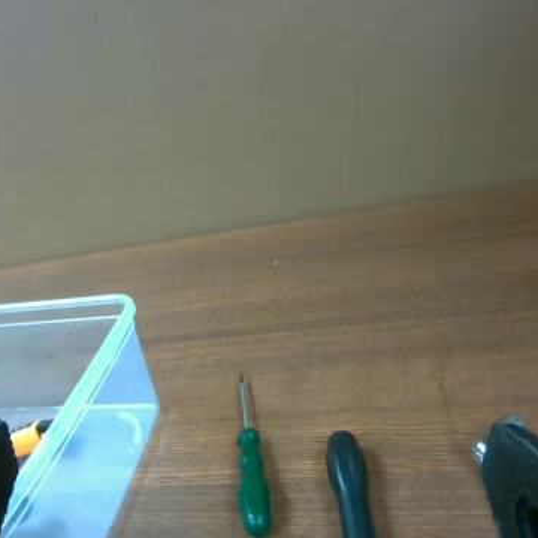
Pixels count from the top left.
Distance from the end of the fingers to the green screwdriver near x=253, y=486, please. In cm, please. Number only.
21.0
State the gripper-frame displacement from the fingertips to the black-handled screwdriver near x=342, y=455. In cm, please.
5.3 to the right, 14.9 down, 14.3 forward
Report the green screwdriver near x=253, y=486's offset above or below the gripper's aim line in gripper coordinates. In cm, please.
16.3 down
